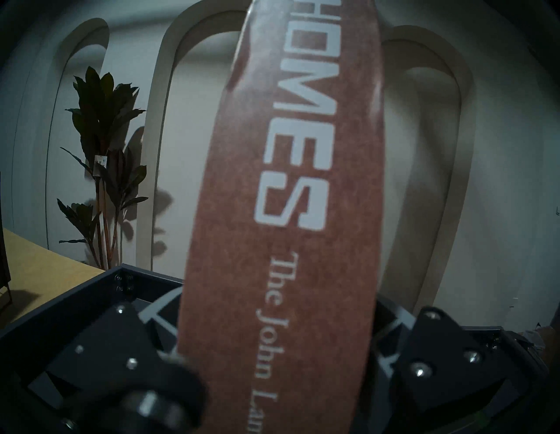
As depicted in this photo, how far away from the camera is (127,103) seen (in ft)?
4.009

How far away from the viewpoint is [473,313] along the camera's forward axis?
50.30 inches

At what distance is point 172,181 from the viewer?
1.493m

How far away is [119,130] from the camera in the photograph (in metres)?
1.250

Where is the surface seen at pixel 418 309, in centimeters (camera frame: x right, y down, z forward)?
(105.0, 68.9, 144.3)

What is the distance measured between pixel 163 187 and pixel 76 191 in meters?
0.867

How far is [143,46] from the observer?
1.156 meters

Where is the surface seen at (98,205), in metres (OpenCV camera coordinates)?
(-1.133, -0.076, 1.214)

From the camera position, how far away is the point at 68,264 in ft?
1.557

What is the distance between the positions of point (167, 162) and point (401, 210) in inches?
66.68

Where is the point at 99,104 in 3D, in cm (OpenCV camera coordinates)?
(-97.0, -62.0, 97.6)

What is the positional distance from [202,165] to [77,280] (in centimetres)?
115.0

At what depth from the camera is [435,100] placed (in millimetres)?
1284

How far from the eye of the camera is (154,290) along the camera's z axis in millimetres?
310

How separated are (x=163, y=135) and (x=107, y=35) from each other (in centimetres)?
114.6

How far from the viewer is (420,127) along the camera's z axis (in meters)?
1.325

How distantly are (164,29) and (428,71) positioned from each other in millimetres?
1813

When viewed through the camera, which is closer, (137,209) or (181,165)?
(137,209)

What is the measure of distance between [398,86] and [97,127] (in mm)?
1906

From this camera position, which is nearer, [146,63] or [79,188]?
[146,63]
